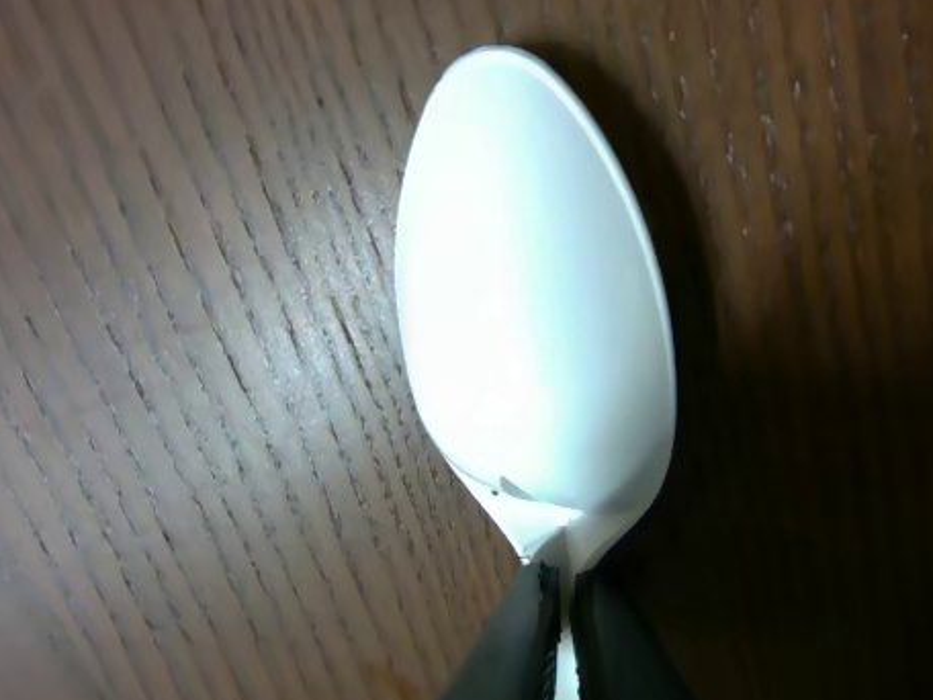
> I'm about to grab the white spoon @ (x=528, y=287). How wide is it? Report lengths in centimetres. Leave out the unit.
3.4
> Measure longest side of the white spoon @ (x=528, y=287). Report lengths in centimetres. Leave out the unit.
6.5
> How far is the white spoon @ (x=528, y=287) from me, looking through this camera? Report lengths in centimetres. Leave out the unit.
7.7
